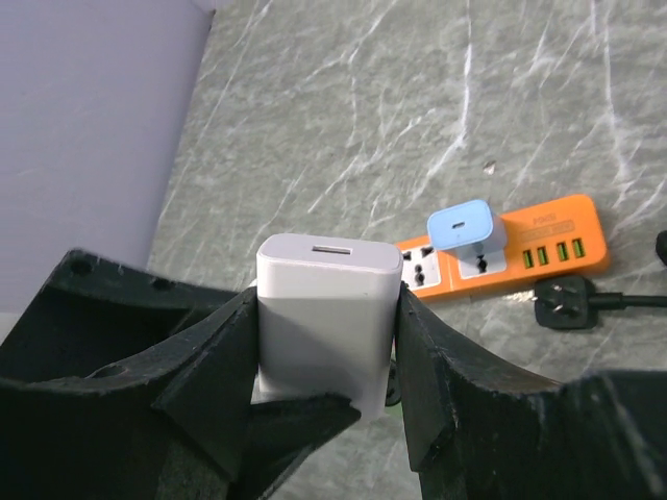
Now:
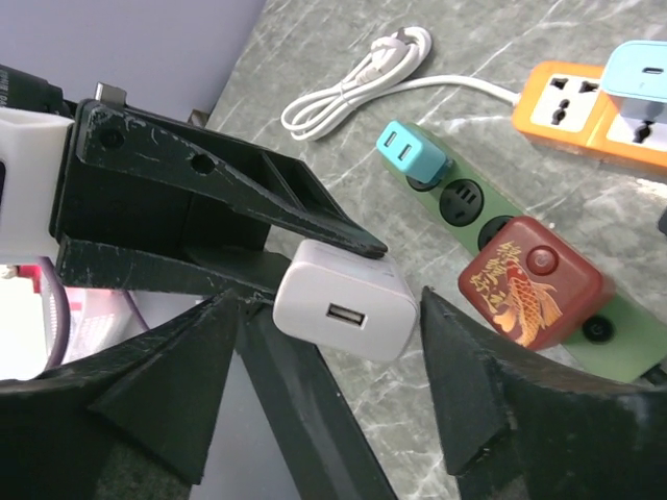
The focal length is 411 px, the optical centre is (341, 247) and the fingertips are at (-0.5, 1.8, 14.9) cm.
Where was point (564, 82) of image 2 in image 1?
[409, 254]
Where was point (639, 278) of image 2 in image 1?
[557, 371]
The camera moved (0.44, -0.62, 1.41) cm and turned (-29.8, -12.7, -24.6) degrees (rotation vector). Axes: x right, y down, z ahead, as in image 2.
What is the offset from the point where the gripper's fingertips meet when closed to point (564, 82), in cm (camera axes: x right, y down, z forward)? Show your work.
Same point in image 1: (409, 254)
Lens distortion: small
Without the rotation = (409, 254) rotated by (29.8, 12.7, 24.6) degrees = (562, 79)
Parallax in y = 79 - 82 = -3 px, too small to triangulate
Depth by eye ~ 26.8 cm
Right of the camera ~ 14.7 cm
Down from the camera ~ -10.9 cm
Offset = (right, down, depth) - fingertips = (14.7, -10.9, 26.8) - (-0.5, 1.8, 14.9) = (15.2, -12.7, 11.9) cm
Between the fingers? no
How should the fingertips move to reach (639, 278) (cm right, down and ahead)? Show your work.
Same point in image 1: (557, 371)
Lens distortion: small, but there's too little parallax to triangulate reliably
Depth by eye ~ 25.4 cm
Right of the camera ~ 18.7 cm
Down from the camera ~ 2.0 cm
Offset = (right, down, depth) - fingertips = (18.7, 2.0, 25.4) - (-0.5, 1.8, 14.9) = (19.2, 0.2, 10.5) cm
Between the fingers? no
